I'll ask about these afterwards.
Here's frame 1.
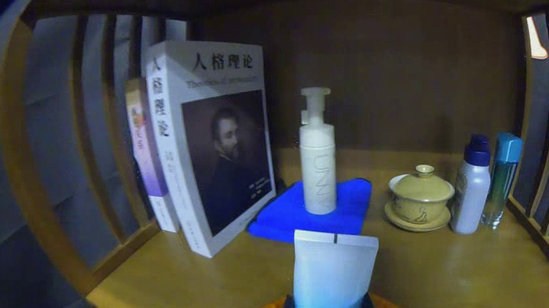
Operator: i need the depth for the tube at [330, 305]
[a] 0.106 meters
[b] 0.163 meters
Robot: [a] 0.106 meters
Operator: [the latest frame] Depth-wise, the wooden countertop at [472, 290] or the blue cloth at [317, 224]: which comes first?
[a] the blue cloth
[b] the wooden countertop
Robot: [b] the wooden countertop
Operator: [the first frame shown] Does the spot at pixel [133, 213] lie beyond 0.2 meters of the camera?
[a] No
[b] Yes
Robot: [b] Yes
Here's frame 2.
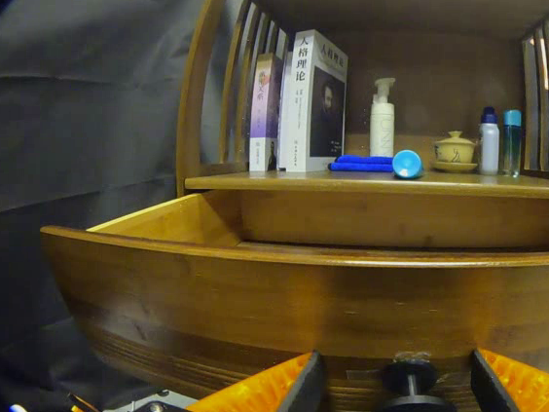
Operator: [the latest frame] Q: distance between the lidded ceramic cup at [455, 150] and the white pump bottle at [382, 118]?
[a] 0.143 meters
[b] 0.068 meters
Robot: [a] 0.143 meters
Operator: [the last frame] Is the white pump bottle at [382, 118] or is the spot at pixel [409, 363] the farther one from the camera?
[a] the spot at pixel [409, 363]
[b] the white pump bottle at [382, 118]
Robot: [b] the white pump bottle at [382, 118]
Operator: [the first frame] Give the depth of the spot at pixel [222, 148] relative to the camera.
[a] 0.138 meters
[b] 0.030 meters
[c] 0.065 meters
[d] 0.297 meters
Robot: [d] 0.297 meters
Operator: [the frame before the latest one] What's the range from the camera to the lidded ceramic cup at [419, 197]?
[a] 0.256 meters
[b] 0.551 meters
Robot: [a] 0.256 meters
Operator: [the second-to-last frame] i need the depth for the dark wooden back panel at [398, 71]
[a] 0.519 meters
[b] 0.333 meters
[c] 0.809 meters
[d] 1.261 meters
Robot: [b] 0.333 meters
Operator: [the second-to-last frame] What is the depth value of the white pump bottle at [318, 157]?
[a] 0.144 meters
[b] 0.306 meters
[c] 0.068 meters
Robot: [b] 0.306 meters
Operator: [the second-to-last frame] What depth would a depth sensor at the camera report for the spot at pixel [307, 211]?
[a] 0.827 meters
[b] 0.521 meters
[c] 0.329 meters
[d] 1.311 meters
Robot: [c] 0.329 meters
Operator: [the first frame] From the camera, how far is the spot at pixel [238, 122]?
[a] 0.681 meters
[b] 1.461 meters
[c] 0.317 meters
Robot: [c] 0.317 meters
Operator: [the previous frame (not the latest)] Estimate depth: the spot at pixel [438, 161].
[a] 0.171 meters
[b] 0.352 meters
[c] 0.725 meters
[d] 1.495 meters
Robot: [b] 0.352 meters
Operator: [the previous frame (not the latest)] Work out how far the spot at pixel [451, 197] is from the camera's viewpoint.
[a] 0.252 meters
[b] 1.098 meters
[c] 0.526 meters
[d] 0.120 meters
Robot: [a] 0.252 meters
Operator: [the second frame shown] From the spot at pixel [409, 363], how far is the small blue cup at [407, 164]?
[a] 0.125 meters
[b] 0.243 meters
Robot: [b] 0.243 meters
